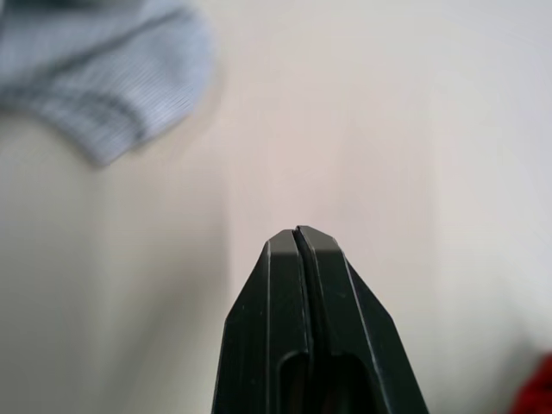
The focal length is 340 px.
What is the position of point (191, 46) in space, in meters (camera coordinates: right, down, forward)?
(-0.042, -0.078, 0.164)

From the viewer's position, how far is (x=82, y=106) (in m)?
0.138

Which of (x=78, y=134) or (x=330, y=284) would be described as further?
(x=78, y=134)

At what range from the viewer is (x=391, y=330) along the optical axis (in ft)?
0.200

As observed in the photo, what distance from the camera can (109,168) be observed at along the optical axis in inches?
5.33

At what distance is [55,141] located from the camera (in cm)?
13.2

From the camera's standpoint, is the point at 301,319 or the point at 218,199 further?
the point at 218,199

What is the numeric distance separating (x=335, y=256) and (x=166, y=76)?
4.92 inches

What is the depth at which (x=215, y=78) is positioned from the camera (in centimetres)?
16.3

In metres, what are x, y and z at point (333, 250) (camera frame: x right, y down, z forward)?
(0.012, 0.010, 0.074)

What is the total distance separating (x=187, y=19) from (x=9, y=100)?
3.46 inches

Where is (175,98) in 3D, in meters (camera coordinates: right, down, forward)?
(-0.046, -0.048, 0.152)

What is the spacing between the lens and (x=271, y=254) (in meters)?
0.075

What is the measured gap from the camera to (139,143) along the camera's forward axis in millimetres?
142

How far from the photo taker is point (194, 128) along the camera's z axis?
0.497ft

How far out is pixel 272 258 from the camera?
74 millimetres

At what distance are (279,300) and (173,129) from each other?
10.8 centimetres

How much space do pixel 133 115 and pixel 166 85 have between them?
0.070 feet

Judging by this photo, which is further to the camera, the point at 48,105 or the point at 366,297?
the point at 48,105
